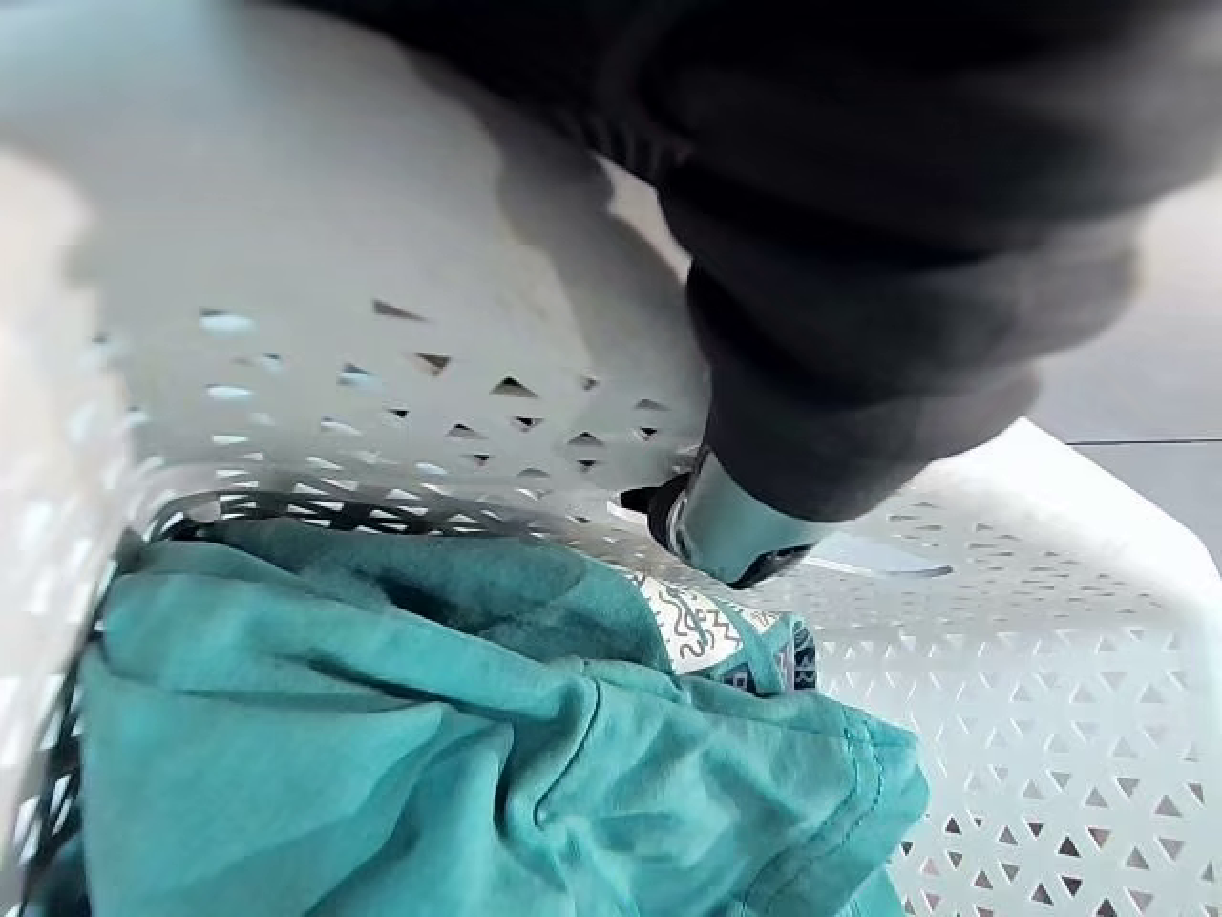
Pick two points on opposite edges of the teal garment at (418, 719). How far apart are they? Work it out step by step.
Actual size ≈ 20.8 cm
Edge pixels: (86, 719), (873, 719)
Size in the image = 873 − 86 = 787 px
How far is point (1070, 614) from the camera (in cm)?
22.3
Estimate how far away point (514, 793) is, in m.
0.128
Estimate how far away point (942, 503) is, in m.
0.135
